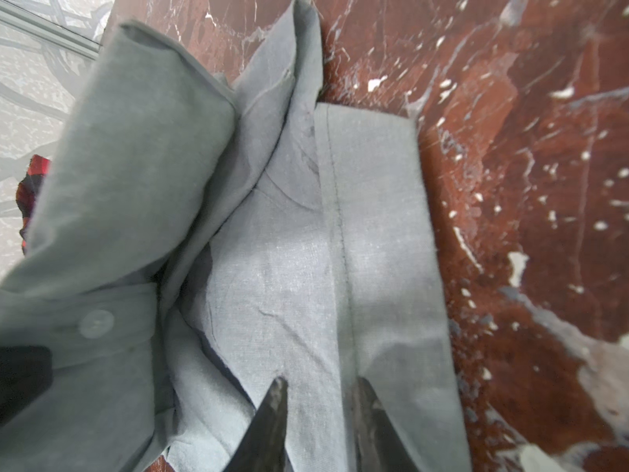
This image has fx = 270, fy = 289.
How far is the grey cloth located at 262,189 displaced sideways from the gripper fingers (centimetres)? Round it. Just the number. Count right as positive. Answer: -3
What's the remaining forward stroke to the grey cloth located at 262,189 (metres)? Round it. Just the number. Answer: 0.08
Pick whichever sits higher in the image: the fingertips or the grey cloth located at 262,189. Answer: the grey cloth located at 262,189
